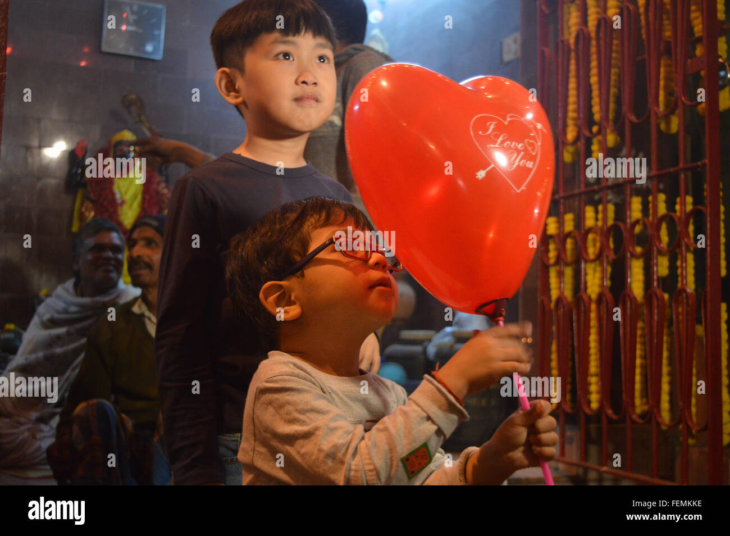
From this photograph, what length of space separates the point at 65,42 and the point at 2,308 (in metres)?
1.04

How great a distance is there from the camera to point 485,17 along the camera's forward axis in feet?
9.01

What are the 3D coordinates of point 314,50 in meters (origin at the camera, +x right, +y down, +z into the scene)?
(-0.10, -0.42, 1.15)

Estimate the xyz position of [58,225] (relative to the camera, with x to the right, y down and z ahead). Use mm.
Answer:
(-1184, -164, 2264)

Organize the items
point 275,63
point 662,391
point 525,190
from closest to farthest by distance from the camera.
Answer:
point 525,190 < point 275,63 < point 662,391

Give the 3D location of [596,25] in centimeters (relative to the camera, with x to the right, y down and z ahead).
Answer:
(89, -93, 225)

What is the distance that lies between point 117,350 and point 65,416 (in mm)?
295

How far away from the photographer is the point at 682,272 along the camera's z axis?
192 cm

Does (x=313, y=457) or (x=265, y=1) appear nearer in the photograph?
(x=313, y=457)

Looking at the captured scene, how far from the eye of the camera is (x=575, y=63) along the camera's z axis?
92.2 inches

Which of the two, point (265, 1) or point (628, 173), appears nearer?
point (265, 1)

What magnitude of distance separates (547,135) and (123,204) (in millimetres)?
1859

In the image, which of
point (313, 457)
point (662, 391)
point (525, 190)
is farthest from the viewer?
point (662, 391)

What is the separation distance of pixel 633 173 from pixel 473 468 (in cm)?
172

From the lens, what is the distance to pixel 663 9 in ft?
6.82

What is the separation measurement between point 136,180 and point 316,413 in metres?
1.87

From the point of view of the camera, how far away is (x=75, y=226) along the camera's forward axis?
89.7 inches

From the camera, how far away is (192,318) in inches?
40.4

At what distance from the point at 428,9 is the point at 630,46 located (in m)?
1.08

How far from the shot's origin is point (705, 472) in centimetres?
192

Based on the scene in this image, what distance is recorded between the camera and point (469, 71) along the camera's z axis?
110 inches

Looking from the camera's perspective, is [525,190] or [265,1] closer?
[525,190]

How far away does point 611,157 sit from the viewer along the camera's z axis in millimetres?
2359
